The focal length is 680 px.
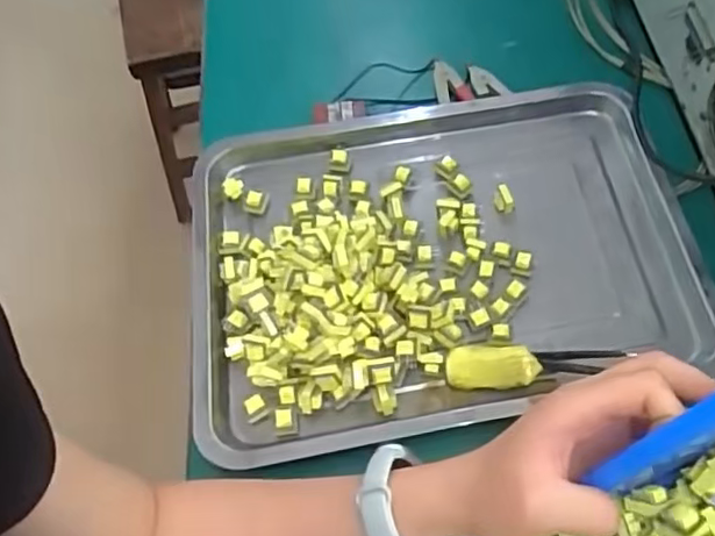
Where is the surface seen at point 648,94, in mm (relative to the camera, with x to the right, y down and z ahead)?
(270, -162, 600)

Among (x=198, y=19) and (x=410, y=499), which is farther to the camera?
(x=198, y=19)

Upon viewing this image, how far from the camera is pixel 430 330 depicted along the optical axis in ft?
1.653

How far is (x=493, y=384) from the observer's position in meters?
0.468

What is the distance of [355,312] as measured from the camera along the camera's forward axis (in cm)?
49.7

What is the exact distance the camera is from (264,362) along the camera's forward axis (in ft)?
1.632

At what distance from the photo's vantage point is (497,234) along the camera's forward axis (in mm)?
558

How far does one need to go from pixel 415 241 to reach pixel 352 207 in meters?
0.065

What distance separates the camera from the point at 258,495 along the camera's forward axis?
1.341ft

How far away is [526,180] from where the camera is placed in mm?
580

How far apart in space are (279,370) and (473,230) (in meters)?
0.188

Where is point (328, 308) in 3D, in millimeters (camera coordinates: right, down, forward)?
(-19, 29, 494)

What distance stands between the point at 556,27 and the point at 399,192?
0.579 m

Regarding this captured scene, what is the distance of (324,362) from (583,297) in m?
0.206

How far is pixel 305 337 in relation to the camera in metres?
0.486

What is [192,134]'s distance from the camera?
5.310ft

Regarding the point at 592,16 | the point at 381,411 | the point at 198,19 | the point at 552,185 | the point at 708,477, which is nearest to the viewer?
the point at 708,477

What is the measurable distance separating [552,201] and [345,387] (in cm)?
23.3

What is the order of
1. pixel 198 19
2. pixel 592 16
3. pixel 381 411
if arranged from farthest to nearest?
1. pixel 198 19
2. pixel 592 16
3. pixel 381 411

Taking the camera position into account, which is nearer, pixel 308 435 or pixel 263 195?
pixel 308 435

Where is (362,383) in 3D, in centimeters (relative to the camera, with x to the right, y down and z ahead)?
(0.5, 8.2, 48.3)

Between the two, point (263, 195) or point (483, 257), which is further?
point (263, 195)

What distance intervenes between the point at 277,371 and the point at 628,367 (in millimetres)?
265
